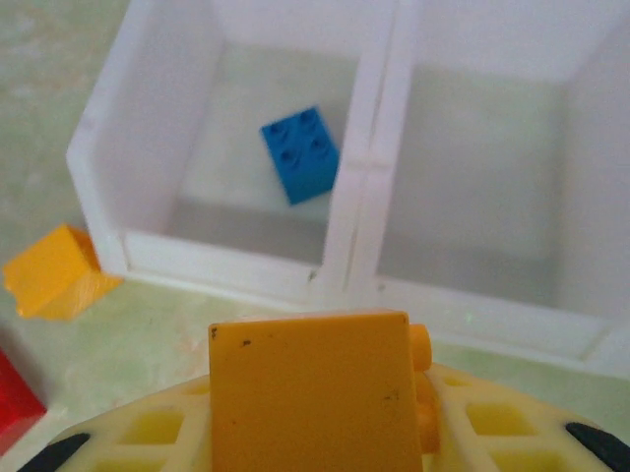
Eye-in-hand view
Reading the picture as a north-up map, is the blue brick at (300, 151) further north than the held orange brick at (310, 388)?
yes

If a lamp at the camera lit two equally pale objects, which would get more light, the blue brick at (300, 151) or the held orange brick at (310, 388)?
the held orange brick

